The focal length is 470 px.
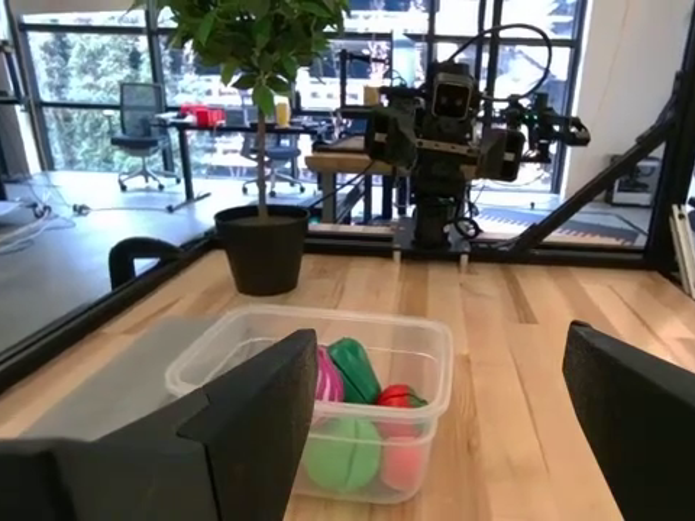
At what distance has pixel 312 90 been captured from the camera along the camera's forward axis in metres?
3.71

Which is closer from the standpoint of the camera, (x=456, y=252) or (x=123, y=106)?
(x=456, y=252)

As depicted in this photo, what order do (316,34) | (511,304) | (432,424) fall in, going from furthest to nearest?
(511,304) > (316,34) > (432,424)

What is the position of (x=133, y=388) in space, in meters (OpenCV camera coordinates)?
(-0.176, 0.107, 0.406)

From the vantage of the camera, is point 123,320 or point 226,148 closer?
point 123,320

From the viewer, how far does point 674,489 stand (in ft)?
0.21

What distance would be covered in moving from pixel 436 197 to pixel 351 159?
1.36 meters

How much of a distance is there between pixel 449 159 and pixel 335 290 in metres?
0.23

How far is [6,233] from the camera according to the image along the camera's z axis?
12.087ft

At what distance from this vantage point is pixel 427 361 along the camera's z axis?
1.142ft

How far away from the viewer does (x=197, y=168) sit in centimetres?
456.6

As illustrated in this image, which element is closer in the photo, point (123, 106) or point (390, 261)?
point (390, 261)

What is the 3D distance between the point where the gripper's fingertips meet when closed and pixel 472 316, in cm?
47.4

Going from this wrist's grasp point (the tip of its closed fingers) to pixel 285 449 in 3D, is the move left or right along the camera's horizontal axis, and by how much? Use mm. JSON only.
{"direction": "left", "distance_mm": 32}

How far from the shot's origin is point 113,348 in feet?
1.64

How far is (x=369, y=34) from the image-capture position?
4130 mm

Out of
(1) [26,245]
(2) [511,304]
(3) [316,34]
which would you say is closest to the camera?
(3) [316,34]

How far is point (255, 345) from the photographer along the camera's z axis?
0.39 meters

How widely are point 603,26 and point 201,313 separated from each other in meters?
4.25

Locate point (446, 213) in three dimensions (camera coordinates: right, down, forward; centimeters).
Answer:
(15.8, -7.4, 73.2)

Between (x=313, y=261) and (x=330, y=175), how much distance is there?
1.46 meters

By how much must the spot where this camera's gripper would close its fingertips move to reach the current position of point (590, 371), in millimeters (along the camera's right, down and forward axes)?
(27, 2, -19)

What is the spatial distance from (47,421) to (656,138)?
776 mm

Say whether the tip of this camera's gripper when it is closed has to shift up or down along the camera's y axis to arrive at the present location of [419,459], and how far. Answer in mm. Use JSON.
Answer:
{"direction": "down", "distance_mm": 98}

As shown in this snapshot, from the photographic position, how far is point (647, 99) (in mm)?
3643

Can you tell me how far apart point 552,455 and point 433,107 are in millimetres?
409

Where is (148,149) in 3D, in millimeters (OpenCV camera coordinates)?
(-1781, -1000, 4429)
